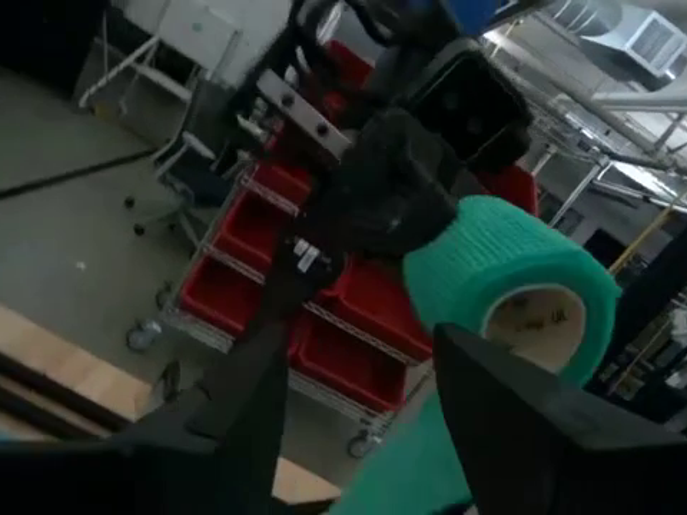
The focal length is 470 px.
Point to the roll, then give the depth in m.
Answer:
(508, 275), 0.156 m

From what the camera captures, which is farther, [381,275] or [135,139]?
[135,139]

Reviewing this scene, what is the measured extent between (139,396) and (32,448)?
835mm

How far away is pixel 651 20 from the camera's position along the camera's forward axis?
3.318m

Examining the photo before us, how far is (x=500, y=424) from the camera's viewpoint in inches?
3.00

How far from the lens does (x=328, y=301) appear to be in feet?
6.787

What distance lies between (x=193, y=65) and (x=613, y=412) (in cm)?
498.8

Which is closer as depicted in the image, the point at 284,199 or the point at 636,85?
the point at 284,199

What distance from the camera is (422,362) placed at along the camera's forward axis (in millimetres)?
2164

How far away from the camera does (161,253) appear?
2857mm

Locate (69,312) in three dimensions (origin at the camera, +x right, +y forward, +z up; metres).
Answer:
(-1.206, 1.967, -0.242)

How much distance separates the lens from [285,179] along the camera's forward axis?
185.1cm

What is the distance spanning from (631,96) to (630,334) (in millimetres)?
4394

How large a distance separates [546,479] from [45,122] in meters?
4.333

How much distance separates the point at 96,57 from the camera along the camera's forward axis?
4.314 meters

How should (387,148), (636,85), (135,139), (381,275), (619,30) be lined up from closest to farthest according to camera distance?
(387,148) < (381,275) < (619,30) < (636,85) < (135,139)

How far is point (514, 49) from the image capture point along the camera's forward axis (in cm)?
409.2

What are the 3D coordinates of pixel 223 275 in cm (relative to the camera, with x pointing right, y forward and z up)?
(-54.2, 207.4, -8.1)
